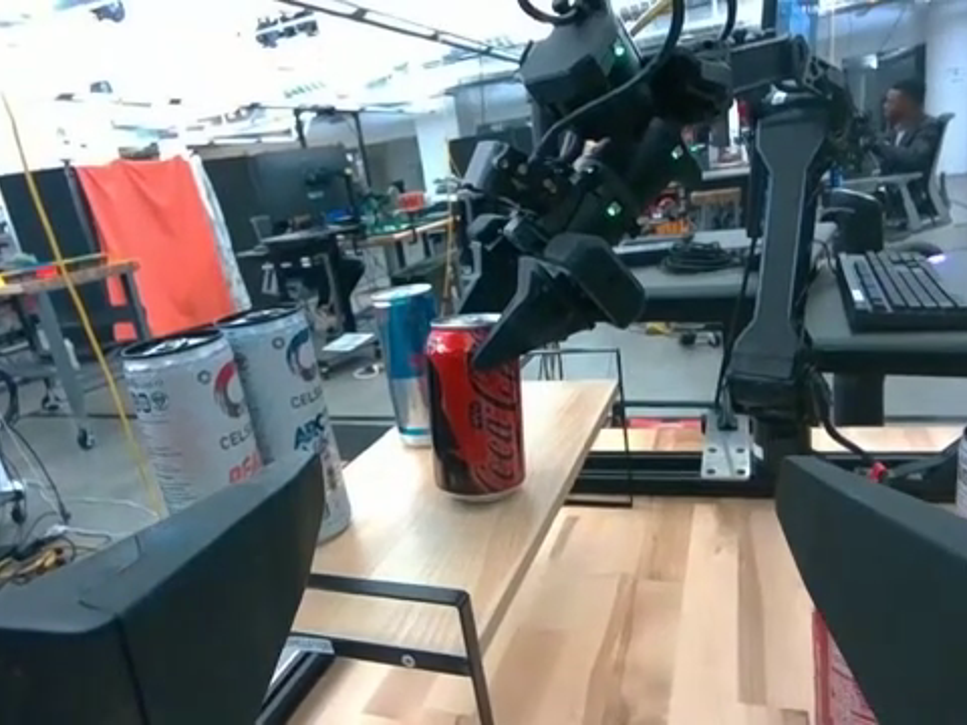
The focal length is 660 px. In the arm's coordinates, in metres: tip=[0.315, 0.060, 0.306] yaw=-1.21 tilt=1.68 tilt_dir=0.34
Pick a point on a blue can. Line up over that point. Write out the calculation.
Blue can: pixel (403, 363)
Going straight down, the gripper lands: below the picture
Offset right in the picture ≈ -0.095 m
Offset up in the picture ≈ 0.430 m
Picture right, in the arm's axes = (cos(yaw), sin(yaw)) = (cos(-1.21), sin(-1.21)) = (0.353, -0.936)
Picture up, in the arm's axes = (-sin(yaw), cos(yaw)) = (0.936, 0.353)
Move = offset right * picture right + offset up * picture up = -0.095 * (0.353, -0.936) + 0.430 * (0.936, 0.353) = (0.369, 0.241) m
New position = tip + move = (0.315, 0.060) + (0.369, 0.241) = (0.684, 0.301) m
Length of the move = sqrt(0.369^2 + 0.241^2) = 0.441 m
Already lined up (within 0.02 m)? 0.441 >= 0.02, so no
